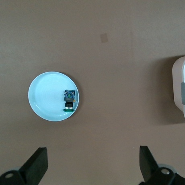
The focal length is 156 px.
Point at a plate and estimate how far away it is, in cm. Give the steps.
Position in the image: (45, 96)
Edge pixels: (28, 96), (79, 96)
Size in the image = 79 - 28 = 51 px
Real size ≈ 18.5 cm
Distance from the camera = focal length × real size / size in the image = 156 × 18.5 / 51 = 56.6 cm
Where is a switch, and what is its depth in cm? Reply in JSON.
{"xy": [69, 100], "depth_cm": 55.2}
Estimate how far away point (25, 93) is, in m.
0.582
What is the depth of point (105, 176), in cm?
64.0
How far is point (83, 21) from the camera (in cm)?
53.7
